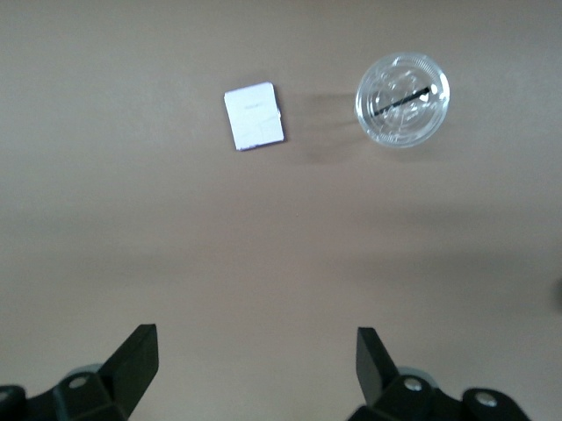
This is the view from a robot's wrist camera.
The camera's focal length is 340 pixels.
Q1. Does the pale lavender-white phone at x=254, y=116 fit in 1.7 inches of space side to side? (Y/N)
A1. N

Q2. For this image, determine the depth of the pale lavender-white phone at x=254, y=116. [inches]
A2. 19.9 inches

